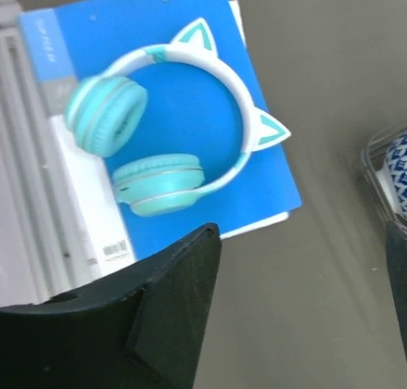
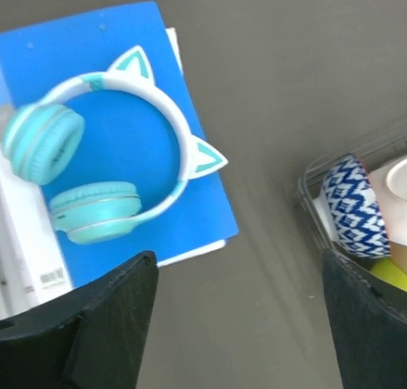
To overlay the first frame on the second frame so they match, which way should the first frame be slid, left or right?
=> Left.
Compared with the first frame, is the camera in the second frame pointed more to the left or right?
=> Right.
